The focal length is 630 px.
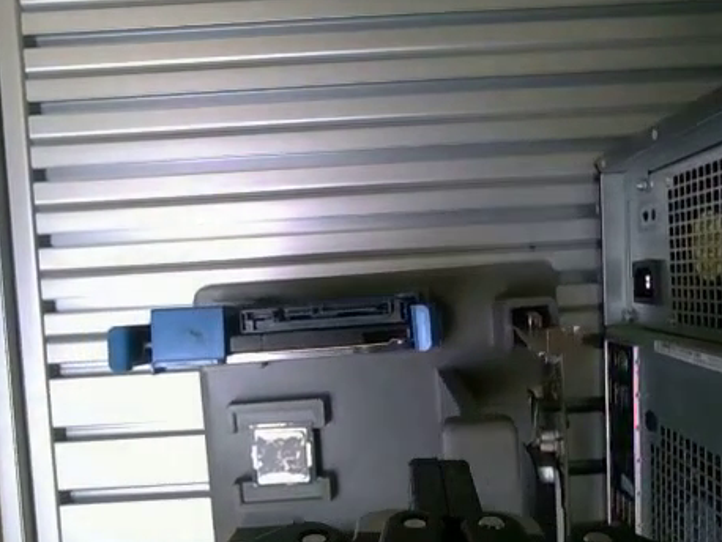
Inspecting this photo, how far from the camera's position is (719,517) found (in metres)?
0.239

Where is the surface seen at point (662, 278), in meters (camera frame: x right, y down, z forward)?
(0.156, 0.004, 0.313)

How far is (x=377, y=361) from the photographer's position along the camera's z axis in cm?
36.8

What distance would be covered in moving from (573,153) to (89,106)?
0.959 ft

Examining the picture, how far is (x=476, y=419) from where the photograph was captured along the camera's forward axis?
23.4 centimetres

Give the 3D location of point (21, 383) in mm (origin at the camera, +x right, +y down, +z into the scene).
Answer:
(-210, 70, 391)

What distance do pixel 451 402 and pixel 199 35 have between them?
263mm

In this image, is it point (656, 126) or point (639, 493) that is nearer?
point (656, 126)

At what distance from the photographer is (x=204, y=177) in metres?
0.384

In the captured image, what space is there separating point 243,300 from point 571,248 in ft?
0.657

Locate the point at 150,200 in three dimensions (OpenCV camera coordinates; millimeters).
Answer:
(-127, -42, 386)

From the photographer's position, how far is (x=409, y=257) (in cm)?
37.7

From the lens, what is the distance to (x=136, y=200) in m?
0.387

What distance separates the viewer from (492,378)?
14.40 inches

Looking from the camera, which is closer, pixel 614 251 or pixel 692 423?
pixel 692 423

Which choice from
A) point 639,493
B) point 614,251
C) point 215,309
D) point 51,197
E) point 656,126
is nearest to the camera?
point 215,309

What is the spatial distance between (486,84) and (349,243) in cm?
12.6

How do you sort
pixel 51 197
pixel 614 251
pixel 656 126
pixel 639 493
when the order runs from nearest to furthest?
1. pixel 656 126
2. pixel 639 493
3. pixel 614 251
4. pixel 51 197

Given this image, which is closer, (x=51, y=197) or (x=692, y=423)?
(x=692, y=423)

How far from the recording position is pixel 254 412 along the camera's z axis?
36.2 centimetres

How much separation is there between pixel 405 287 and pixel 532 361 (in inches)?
3.44

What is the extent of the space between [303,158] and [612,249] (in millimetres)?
192

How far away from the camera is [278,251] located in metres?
0.381
